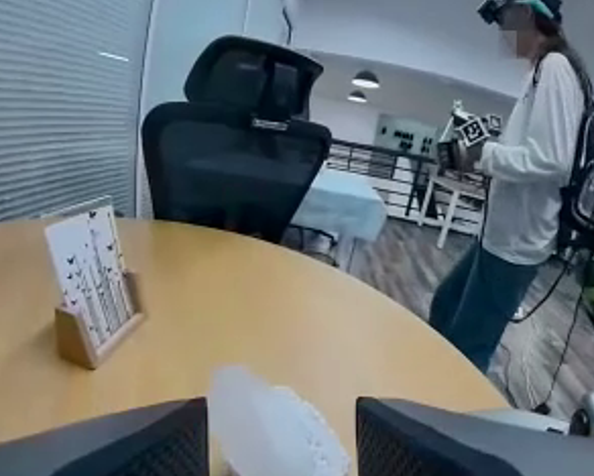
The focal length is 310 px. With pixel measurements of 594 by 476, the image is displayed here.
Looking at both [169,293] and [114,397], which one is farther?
[169,293]

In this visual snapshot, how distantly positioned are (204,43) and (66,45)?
38.55 inches

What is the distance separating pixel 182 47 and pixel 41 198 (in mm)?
983

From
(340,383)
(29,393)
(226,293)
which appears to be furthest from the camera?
(226,293)

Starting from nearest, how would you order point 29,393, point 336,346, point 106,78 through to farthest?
point 29,393 → point 336,346 → point 106,78

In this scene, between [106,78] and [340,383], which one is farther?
[106,78]

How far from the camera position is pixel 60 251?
8.83 inches

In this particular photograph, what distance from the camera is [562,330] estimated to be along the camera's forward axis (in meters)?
2.102

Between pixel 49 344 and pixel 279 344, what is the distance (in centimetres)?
25.0

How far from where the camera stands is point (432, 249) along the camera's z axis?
3.540m

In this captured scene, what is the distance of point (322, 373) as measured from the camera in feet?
0.997

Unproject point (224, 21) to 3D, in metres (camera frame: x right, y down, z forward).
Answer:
(-0.439, -1.341, 1.647)

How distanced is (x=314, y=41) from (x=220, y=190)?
3939 mm

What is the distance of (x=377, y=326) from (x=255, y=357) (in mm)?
181

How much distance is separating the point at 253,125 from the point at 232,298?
0.419m

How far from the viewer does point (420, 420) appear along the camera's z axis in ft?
0.230

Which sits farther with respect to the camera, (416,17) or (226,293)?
(416,17)

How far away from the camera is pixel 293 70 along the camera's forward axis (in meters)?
0.642

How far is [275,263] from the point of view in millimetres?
557

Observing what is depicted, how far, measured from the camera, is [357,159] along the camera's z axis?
4.582 metres

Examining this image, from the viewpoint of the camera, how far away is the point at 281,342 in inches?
13.47

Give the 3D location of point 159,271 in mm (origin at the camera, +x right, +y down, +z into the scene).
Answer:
(-213, 52, 451)

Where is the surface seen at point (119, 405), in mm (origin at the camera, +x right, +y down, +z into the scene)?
(-149, 141, 216)
